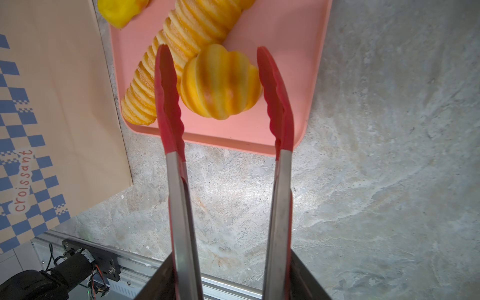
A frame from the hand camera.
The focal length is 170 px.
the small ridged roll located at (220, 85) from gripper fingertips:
5.3 in
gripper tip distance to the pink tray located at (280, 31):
7.7 in
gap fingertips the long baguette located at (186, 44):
7.6 in
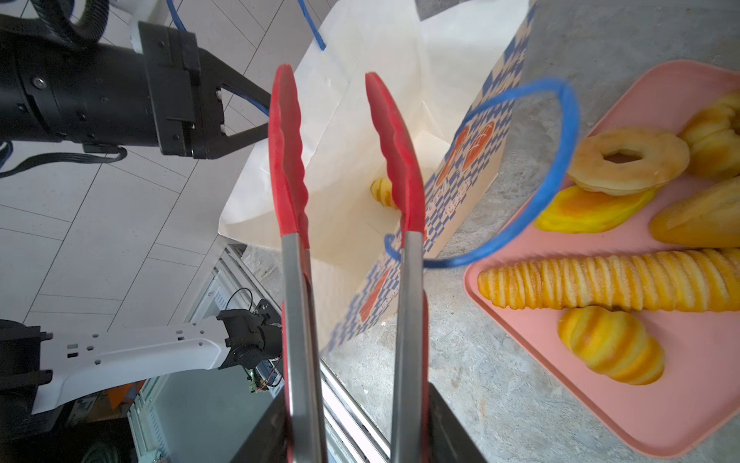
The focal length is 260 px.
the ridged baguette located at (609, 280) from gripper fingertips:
13.9 in
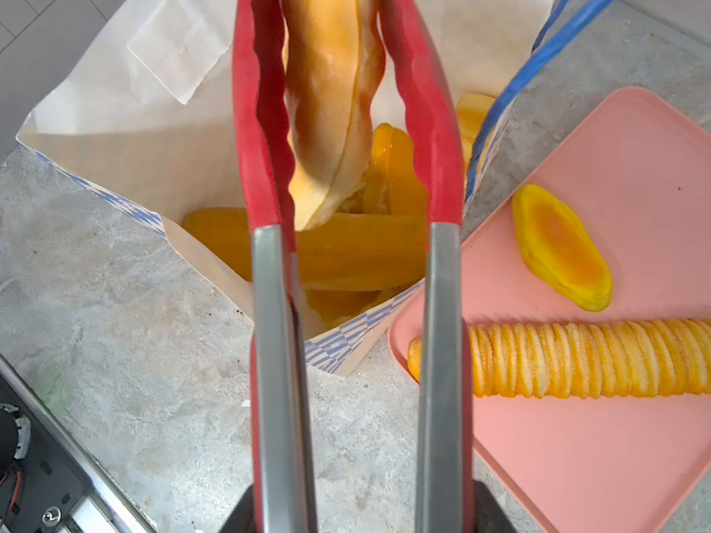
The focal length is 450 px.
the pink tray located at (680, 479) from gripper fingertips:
16.2 in
